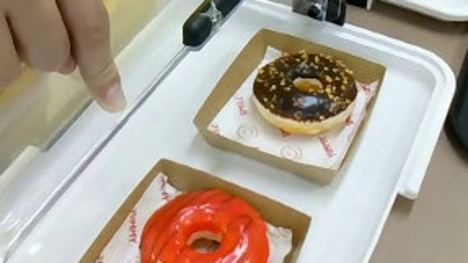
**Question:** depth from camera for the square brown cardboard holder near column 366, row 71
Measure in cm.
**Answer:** 55.3 centimetres.

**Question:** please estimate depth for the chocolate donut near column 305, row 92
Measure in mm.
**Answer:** 514 millimetres.

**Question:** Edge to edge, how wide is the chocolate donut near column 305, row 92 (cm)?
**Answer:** 9.2 centimetres.

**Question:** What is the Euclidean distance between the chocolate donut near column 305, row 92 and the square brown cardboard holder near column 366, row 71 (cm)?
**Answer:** 7.8 centimetres.

